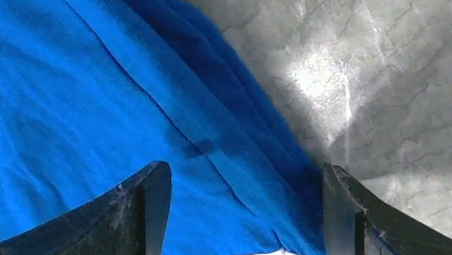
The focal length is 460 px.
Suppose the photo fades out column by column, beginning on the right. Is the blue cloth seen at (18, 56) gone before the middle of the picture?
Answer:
no
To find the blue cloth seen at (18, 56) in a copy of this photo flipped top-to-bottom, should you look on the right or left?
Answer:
left
